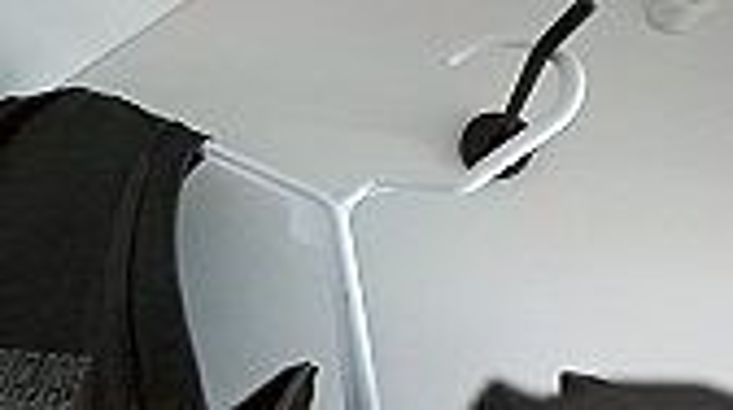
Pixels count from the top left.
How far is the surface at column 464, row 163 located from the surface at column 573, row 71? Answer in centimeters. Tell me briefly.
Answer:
8.1 centimetres or so.
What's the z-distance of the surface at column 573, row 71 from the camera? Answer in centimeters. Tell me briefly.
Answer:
It's about 21.7 centimetres away.
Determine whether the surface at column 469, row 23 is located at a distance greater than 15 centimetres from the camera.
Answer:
yep
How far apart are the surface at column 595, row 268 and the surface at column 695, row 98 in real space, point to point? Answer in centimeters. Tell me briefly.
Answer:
The distance is about 11.1 centimetres.
